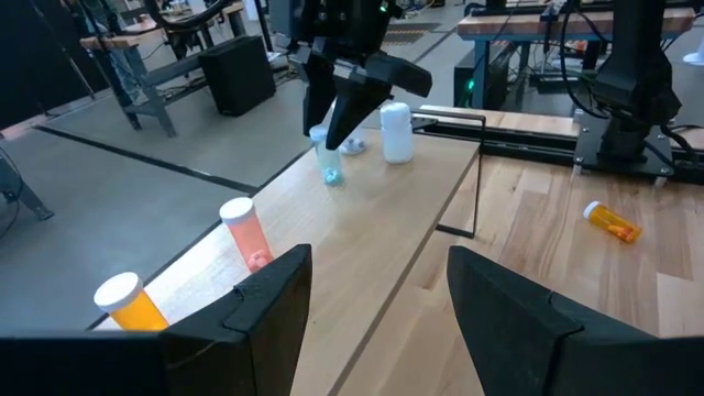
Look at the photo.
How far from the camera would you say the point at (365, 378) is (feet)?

about 1.2 feet

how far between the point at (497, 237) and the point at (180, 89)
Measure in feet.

about 11.5 feet

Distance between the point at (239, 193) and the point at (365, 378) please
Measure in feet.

about 6.8 feet

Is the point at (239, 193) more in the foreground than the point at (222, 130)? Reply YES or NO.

YES

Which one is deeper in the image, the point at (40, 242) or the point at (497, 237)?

the point at (40, 242)

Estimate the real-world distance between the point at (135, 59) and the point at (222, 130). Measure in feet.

about 2.9 feet

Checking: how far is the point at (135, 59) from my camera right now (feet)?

about 9.6 feet

